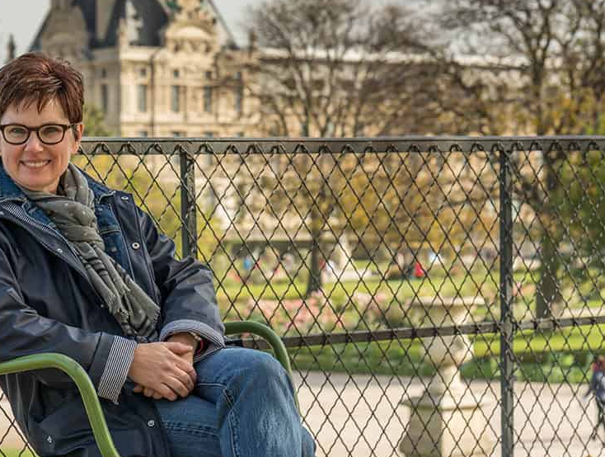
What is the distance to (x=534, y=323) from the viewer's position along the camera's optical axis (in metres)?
5.14

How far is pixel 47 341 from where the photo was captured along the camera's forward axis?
2856mm

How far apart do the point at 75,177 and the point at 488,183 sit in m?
27.7

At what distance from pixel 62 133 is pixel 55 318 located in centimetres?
44

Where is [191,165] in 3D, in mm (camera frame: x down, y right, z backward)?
(-211, -371, -4369)

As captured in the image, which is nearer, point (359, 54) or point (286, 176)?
point (286, 176)

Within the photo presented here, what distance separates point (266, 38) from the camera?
41145 mm

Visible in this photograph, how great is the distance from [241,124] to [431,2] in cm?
3100

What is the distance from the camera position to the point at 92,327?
10.1ft

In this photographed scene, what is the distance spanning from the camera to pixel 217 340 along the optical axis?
3.10 m

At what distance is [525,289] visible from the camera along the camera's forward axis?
119 ft

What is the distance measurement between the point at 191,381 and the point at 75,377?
1.13ft

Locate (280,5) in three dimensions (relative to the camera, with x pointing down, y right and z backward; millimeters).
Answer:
(-6977, -683, -40834)

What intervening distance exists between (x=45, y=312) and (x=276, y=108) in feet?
120

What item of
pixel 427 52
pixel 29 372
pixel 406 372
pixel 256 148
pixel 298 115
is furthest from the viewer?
pixel 298 115

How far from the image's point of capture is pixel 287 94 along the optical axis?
4033 cm

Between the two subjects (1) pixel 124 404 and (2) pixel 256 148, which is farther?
(2) pixel 256 148

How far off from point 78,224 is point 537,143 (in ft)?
7.88

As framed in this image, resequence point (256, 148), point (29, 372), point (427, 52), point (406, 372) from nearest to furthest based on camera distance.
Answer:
1. point (29, 372)
2. point (256, 148)
3. point (406, 372)
4. point (427, 52)

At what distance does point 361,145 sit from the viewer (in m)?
4.67

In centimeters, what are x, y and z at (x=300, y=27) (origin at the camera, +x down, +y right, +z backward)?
(-626, -6, -4067)

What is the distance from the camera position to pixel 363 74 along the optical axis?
4138cm

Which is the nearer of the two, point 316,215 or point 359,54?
point 316,215
